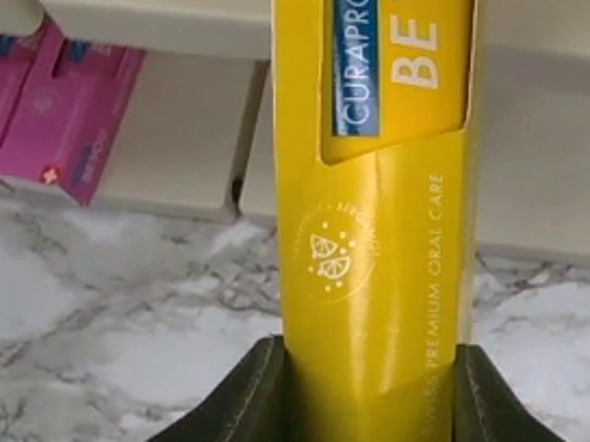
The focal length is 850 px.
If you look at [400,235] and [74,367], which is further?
[74,367]

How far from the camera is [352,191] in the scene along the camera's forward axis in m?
0.129

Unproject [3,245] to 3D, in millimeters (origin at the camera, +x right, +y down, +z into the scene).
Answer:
(-162, 15, 503)

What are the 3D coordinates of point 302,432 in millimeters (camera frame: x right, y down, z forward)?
(1, 33, 132)

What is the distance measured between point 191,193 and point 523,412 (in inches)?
14.29

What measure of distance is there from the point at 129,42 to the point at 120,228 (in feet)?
0.776

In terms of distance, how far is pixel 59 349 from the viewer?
0.479 m

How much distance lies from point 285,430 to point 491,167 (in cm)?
32.8

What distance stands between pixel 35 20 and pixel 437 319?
18.7 centimetres

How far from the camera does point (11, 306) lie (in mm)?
492

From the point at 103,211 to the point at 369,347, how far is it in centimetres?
38.3

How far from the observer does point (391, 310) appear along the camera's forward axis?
0.130m

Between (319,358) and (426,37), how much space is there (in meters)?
0.052

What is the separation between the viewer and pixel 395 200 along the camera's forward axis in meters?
0.129

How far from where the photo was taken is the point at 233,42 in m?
0.251

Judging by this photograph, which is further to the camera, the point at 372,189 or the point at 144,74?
the point at 144,74

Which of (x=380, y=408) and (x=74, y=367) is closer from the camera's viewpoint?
(x=380, y=408)

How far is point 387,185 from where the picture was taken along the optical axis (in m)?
0.129

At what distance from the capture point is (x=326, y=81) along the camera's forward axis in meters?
0.130

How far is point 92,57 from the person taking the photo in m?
0.455

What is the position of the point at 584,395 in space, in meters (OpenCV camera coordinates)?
(0.145, 0.088, 0.409)
